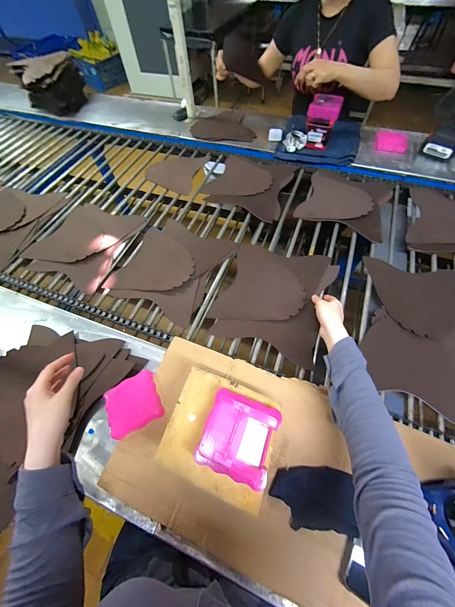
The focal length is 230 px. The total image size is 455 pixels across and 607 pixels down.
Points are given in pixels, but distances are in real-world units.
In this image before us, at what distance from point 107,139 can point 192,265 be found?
2.871ft

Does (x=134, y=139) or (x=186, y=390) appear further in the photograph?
(x=134, y=139)

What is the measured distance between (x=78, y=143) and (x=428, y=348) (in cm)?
151.9

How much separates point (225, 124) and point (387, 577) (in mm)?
1359

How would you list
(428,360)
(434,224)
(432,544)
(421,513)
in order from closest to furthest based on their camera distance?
1. (432,544)
2. (421,513)
3. (428,360)
4. (434,224)

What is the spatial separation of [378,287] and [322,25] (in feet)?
3.16

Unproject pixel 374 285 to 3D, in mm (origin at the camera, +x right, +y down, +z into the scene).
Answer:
(400, -50, 631)

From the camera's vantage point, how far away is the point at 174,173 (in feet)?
3.03

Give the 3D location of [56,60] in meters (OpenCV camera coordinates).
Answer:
(-0.779, -1.104, 1.054)

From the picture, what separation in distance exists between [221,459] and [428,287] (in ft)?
2.23

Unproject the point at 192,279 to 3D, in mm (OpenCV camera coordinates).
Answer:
(-100, -68, 667)

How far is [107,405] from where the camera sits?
493mm

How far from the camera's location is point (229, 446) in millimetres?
335

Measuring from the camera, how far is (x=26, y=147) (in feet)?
3.42

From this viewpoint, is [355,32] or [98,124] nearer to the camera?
[355,32]

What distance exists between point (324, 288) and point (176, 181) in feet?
2.25

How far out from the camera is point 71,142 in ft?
3.51

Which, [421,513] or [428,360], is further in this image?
[428,360]

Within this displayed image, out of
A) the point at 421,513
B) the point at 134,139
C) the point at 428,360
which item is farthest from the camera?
the point at 134,139

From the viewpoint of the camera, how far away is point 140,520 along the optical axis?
0.40 meters

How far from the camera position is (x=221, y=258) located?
0.70 meters

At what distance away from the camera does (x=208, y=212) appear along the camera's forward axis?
0.81 meters

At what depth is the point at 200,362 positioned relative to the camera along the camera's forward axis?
0.53 meters
